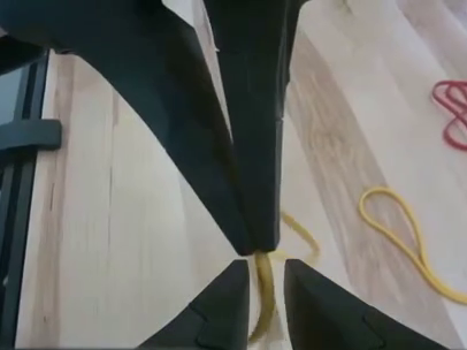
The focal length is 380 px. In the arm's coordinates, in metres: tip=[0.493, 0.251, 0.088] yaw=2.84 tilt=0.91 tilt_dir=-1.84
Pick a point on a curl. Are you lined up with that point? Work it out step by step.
Curl: at (299, 240)
Where the gripper would land if lowered vertically: (268, 273)
Gap right in the image ≈ 0.026 m
Gap up in the image ≈ 0.061 m
Image right, in the arm's axes = (cos(yaw), sin(yaw)) = (cos(2.84), sin(2.84)) = (-0.955, 0.297)
Image up, in the arm's axes = (-sin(yaw), cos(yaw)) = (-0.297, -0.955)
Move = gap right * image right + gap up * image up = 0.026 * (-0.955, 0.297) + 0.061 * (-0.297, -0.955) = (-0.043, -0.051) m
Goal = tip + move = (0.493, 0.251) + (-0.043, -0.051) = (0.450, 0.200) m
Distance to move = sqrt((-0.043)^2 + (-0.051)^2) = 0.067 m
Lined up (within 0.02 m)? 0.067 >= 0.02, so no
